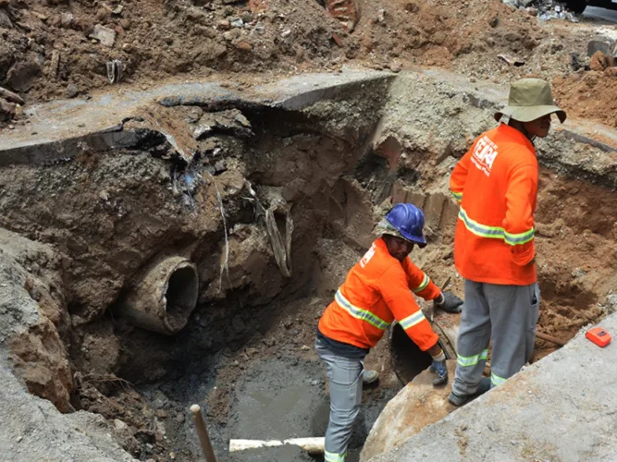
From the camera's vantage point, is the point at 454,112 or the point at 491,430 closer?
the point at 491,430

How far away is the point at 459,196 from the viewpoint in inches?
165

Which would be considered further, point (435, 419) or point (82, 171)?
point (82, 171)

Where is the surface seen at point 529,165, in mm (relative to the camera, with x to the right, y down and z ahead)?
(1110, -328, 3352)

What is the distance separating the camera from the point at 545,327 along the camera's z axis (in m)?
5.23

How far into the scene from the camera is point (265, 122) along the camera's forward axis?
251 inches

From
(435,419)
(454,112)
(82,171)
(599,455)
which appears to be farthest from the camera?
(454,112)

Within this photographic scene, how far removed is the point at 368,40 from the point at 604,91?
2.55 metres

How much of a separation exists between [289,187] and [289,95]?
891 millimetres

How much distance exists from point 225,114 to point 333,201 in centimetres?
153

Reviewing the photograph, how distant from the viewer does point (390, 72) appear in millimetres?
6942

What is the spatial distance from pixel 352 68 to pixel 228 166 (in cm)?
185

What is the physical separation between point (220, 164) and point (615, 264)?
133 inches

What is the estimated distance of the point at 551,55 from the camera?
6.99 metres

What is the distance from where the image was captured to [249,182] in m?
6.22

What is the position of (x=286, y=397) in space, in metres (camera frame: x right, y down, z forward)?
(-0.19, 1.45, 5.94)

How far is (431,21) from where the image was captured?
7476 millimetres

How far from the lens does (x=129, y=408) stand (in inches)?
199

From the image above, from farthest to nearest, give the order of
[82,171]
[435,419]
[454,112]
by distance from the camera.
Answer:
[454,112], [82,171], [435,419]

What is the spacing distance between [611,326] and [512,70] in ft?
12.9

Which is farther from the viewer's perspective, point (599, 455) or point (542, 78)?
point (542, 78)

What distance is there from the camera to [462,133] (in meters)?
6.21

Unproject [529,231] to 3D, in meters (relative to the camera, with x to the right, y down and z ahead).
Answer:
(1.10, 0.00, 3.33)
